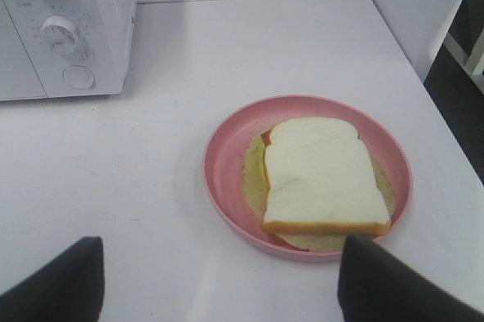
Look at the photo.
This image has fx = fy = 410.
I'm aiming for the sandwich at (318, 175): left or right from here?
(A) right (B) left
(A) right
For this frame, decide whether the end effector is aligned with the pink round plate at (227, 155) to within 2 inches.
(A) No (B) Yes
(A) No
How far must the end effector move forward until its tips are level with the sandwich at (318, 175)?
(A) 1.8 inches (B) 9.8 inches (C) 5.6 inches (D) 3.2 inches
(B) 9.8 inches
